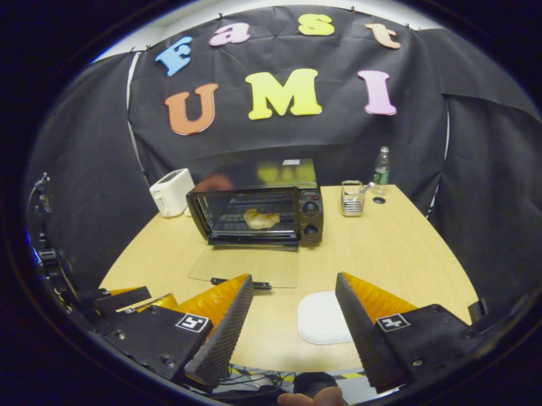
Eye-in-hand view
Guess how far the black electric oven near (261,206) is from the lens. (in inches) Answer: around 22.9 in
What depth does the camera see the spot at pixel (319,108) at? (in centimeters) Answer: around 71.0 cm
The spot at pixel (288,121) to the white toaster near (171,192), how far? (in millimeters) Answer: around 614 mm
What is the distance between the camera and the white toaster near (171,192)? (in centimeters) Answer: around 63.7 cm
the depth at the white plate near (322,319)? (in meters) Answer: around 0.255 m
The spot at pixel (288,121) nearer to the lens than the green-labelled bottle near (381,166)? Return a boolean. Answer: false
